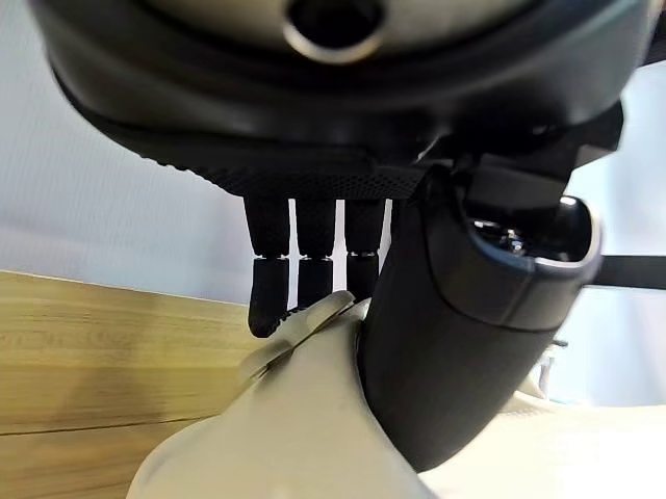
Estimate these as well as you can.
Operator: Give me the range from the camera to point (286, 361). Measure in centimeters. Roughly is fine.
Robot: 10 centimeters
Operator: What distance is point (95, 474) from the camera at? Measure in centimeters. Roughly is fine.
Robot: 16 centimeters
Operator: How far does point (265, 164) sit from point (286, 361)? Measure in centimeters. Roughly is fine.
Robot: 7 centimeters
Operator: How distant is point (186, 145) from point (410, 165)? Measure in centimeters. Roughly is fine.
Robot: 4 centimeters
